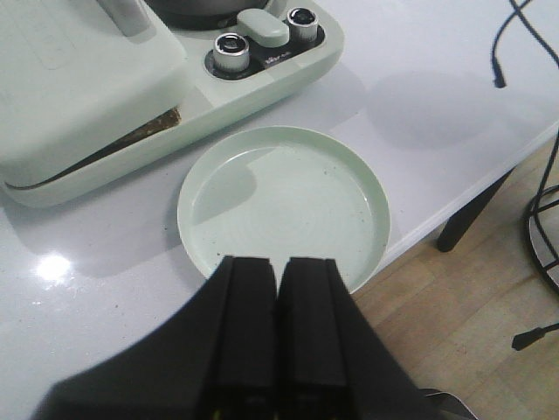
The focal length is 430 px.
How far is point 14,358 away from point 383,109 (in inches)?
16.13

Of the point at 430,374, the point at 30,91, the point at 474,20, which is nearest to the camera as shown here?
the point at 30,91

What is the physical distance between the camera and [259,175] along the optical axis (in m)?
0.411

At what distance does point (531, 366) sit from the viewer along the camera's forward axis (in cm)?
114.7

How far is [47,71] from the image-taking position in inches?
12.61

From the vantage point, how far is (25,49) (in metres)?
0.330

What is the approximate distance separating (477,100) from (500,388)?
0.935m

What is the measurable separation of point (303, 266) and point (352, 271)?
264 millimetres

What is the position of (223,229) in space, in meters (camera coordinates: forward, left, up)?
(0.376, 0.050, -0.034)

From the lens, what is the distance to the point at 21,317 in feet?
1.078

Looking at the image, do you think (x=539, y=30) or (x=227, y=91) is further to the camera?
(x=539, y=30)

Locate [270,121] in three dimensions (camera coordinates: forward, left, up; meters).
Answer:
(0.456, 0.011, 0.074)

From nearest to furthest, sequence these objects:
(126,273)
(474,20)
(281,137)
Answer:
(126,273) < (281,137) < (474,20)

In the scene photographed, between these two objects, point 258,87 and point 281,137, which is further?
point 281,137

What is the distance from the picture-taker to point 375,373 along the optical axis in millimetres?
73

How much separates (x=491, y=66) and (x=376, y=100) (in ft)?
0.541

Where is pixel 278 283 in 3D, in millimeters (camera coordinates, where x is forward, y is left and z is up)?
(355, 2, -77)

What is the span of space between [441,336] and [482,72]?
86.7 cm

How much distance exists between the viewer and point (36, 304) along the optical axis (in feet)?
1.098

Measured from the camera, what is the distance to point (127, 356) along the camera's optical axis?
0.071m

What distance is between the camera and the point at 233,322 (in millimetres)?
86

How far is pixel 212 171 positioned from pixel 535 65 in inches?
16.96

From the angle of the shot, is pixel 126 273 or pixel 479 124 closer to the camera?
pixel 126 273
